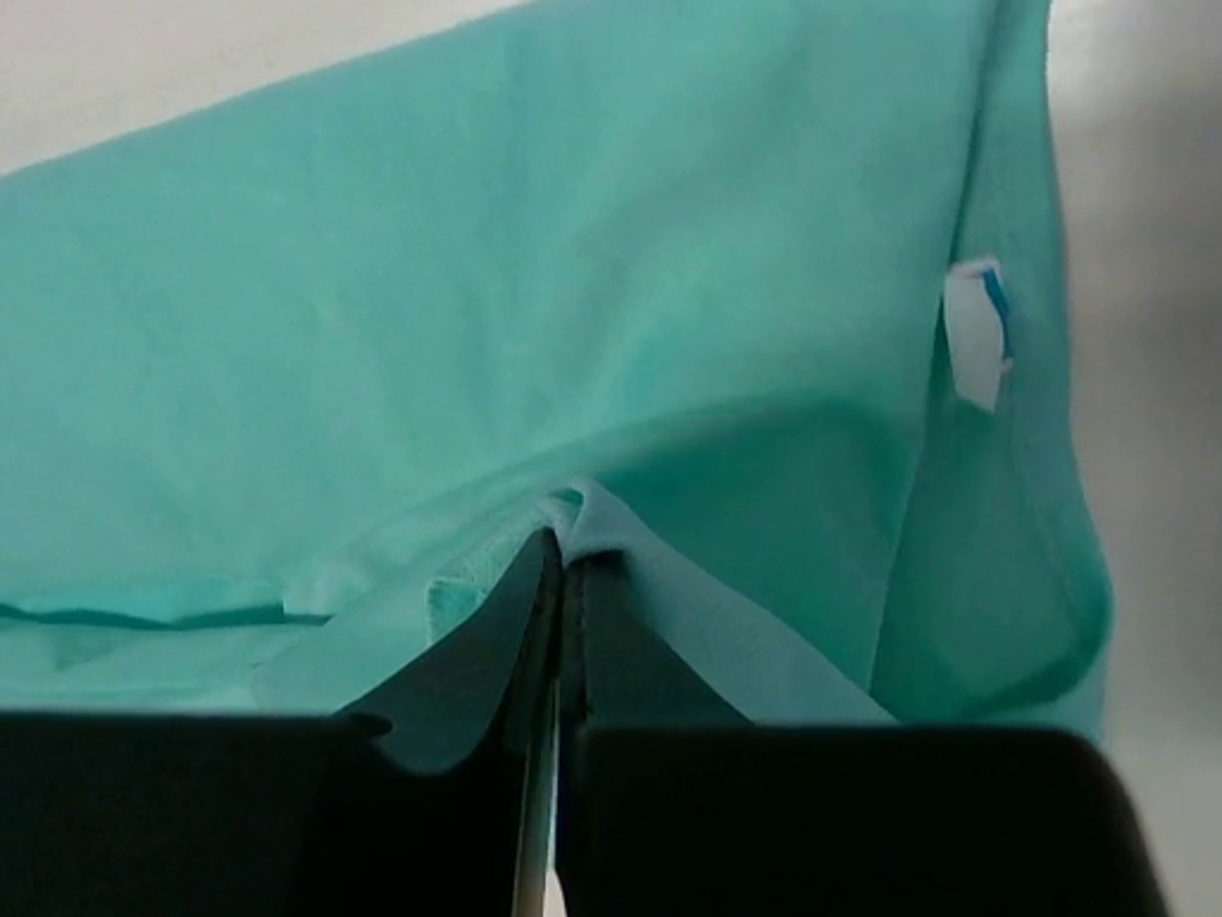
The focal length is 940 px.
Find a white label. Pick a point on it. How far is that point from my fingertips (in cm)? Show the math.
Where the fingertips would meet: pixel (570, 551), depth ≈ 14.9 cm
White label: pixel (975, 329), depth ≈ 19.7 cm
Ahead = object depth − fingertip depth = 19.7 − 14.9 = 4.8 cm
Right of the fingertips ≈ 8.3 cm
Down from the fingertips ≈ -4.1 cm
Distance = √(ahead² + right² + down²) = √(4.8² + 8.3² + (-4.1)²) = 10.4 cm
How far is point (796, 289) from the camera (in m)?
0.205
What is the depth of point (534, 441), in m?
0.242
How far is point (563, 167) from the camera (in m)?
0.219
